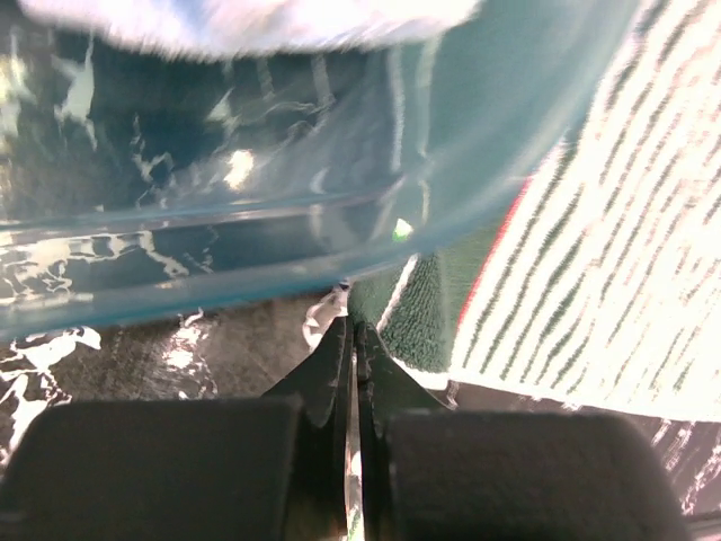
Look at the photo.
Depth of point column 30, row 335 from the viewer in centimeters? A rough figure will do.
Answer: 13 centimeters
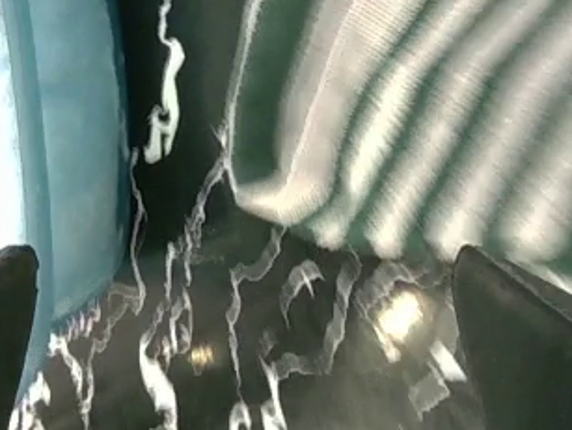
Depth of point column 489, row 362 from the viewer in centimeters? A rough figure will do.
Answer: 13 centimeters
